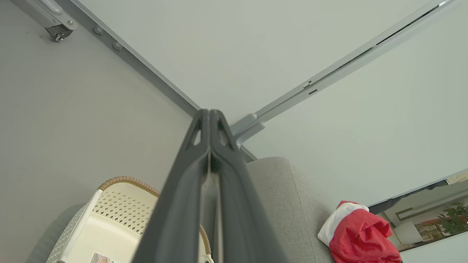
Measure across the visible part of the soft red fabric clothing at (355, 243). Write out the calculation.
Actual size ≈ 12.7 cm
Edge pixels: (329, 243), (391, 243)
Size in pixels = 391 − 329 = 62 px
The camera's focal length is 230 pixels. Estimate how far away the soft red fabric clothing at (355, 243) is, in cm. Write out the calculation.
Distance from the camera = focal length × actual size ÷ size in pixels = 230 × 12.7 ÷ 62 = 47.1 cm
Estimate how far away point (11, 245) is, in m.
0.38
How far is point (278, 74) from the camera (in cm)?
86.7
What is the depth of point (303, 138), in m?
1.05
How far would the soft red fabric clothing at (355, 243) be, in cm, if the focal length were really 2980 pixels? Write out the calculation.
Distance from the camera = focal length × actual size ÷ size in pixels = 2980 × 12.7 ÷ 62 = 610.4 cm
